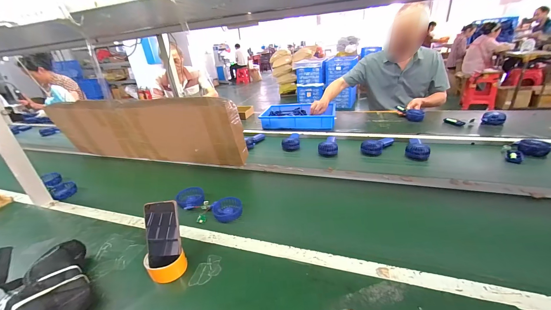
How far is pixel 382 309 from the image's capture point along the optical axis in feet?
1.406

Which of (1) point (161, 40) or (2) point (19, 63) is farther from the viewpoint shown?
(2) point (19, 63)

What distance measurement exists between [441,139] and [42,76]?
285.7 cm

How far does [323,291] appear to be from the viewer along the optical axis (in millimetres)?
467

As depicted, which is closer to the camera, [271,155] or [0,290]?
[0,290]

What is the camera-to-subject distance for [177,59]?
162.1 cm

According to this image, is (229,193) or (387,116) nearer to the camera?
(229,193)

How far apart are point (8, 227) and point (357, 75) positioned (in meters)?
1.670

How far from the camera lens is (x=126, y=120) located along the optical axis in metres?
0.962

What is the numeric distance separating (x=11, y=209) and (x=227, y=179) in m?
0.764

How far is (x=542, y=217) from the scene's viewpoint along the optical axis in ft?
2.245

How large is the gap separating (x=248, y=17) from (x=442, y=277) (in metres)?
1.113

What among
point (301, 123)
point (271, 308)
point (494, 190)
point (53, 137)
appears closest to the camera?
point (271, 308)

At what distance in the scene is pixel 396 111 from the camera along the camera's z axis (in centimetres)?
126.7

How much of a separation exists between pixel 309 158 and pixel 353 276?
0.606m

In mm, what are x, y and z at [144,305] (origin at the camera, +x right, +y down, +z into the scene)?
(-273, 314, 481)

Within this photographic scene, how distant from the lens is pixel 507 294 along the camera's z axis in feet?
1.383

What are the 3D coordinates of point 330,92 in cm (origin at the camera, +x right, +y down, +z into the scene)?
(32.2, -36.6, 136.4)

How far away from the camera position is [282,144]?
1109 millimetres

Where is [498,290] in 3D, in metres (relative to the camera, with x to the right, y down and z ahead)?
(0.413, 0.252, 0.429)

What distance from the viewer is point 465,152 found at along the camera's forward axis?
982 mm

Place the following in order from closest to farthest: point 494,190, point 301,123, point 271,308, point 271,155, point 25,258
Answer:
point 271,308
point 25,258
point 494,190
point 271,155
point 301,123

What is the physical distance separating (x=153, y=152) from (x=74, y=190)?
12.28 inches
